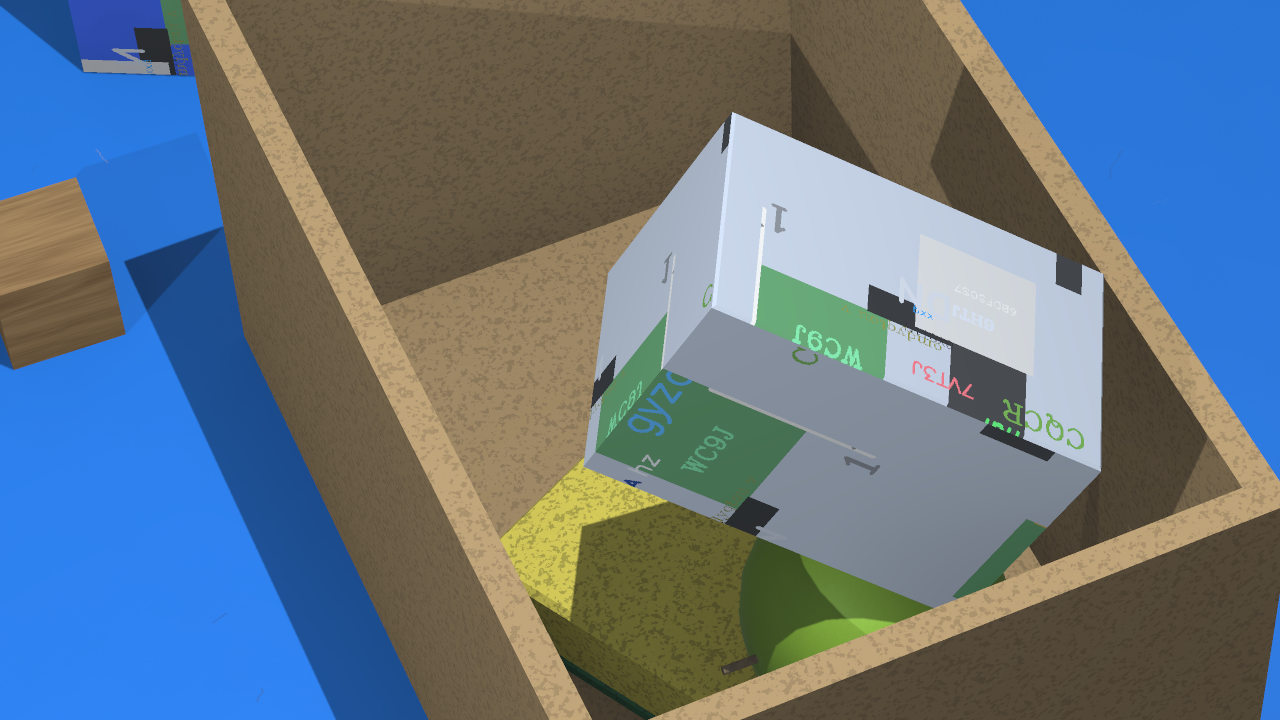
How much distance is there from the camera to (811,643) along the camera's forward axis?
1.09 metres

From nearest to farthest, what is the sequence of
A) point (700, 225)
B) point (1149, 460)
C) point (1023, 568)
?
1. point (700, 225)
2. point (1149, 460)
3. point (1023, 568)

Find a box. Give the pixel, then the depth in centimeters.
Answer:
(848, 368), 101.0 centimeters

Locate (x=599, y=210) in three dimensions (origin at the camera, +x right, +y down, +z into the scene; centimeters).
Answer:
(-1.3, -4.9, 131.7)

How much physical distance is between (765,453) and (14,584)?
313 mm

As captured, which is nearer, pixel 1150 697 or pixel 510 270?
pixel 1150 697

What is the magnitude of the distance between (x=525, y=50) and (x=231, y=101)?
4.83 inches

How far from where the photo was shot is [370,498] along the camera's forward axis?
1167 millimetres

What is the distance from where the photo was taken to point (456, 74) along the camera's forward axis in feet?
4.06

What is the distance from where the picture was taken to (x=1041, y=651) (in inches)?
41.17

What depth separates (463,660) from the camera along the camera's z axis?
3.637 ft

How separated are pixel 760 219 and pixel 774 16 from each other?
266 millimetres

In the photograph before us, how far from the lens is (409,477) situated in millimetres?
1086

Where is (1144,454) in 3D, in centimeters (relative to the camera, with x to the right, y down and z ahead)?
(13.8, 2.6, 110.9)

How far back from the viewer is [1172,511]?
1103mm

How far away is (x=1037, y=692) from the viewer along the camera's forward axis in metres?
1.06

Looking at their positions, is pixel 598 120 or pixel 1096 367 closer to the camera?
pixel 1096 367

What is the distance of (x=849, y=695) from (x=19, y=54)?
48.7 cm
